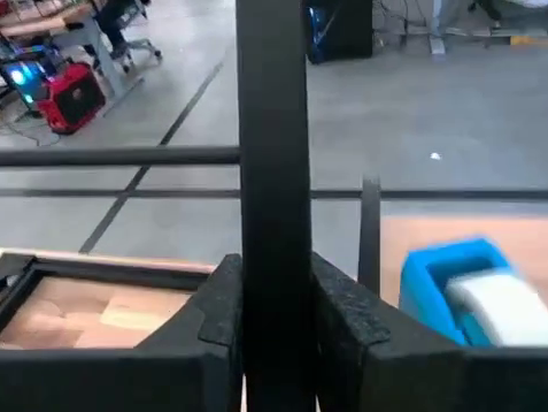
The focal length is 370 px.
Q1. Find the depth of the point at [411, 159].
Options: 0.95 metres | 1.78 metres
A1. 1.78 metres

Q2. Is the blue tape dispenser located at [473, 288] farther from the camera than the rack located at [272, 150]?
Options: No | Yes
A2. Yes

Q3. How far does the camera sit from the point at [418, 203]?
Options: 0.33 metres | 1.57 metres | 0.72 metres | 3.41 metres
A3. 1.57 metres

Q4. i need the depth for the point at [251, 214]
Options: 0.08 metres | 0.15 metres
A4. 0.08 metres

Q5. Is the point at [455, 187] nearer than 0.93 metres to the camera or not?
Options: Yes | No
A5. No

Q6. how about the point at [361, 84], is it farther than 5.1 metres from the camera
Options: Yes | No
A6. No

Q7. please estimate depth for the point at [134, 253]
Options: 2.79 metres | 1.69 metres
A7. 1.69 metres

